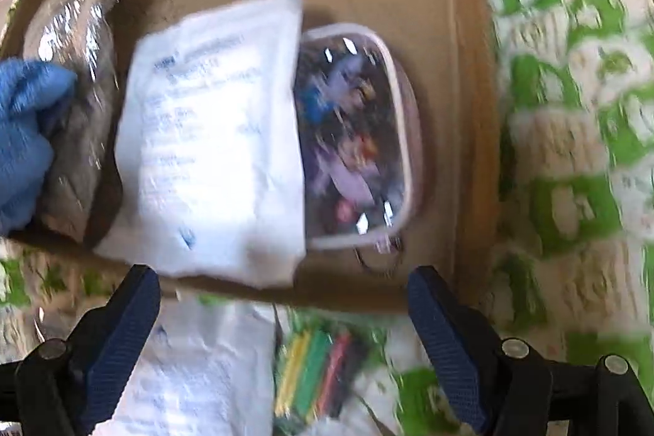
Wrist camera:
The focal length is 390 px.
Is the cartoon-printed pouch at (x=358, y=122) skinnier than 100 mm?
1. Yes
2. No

1

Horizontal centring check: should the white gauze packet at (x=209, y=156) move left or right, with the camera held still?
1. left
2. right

2

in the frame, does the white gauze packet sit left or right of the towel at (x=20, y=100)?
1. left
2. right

2

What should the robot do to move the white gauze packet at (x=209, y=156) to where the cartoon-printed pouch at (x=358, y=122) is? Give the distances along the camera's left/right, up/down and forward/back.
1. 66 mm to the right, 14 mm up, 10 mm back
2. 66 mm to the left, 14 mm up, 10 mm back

1

